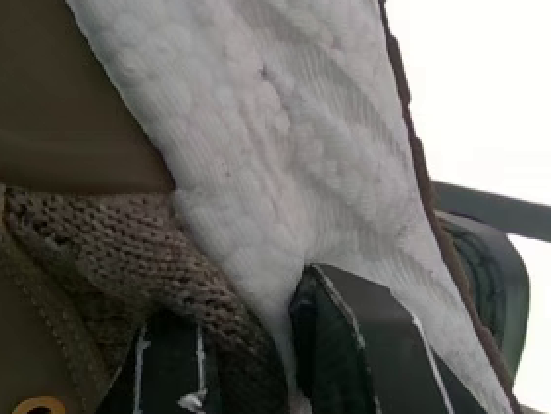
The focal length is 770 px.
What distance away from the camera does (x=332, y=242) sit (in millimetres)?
108

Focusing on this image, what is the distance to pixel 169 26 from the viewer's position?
8.5cm

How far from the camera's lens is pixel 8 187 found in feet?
0.261

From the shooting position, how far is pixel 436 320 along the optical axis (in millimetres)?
121

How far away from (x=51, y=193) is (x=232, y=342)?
25 mm

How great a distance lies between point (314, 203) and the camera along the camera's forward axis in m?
0.106

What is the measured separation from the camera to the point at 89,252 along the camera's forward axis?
0.264 feet

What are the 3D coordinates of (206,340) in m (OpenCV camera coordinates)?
(-0.007, 0.014, 0.080)

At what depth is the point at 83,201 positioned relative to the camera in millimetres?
81

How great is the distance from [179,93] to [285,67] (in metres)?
0.020

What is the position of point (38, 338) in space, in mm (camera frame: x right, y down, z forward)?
(-28, 16, 88)

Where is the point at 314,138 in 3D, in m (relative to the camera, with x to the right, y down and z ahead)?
(0.005, -0.009, 0.104)

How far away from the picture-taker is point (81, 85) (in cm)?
8.1

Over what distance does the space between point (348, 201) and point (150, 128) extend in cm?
3.6

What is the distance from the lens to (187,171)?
0.278 ft

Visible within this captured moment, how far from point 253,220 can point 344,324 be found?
0.018m

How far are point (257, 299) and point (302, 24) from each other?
37 mm
